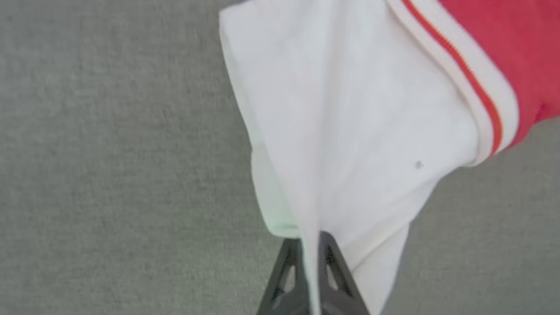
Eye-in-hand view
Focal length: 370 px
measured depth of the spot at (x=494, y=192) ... 16.6 cm.
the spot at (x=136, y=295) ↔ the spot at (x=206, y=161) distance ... 7.3 cm.
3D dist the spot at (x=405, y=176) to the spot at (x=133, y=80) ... 11.4 cm.
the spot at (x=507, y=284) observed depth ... 17.5 cm.
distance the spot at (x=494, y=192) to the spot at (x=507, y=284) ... 5.3 cm.
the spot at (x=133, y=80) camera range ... 15.6 cm.
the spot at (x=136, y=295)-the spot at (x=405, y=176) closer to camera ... The spot at (x=405, y=176).
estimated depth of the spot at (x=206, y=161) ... 16.1 cm.
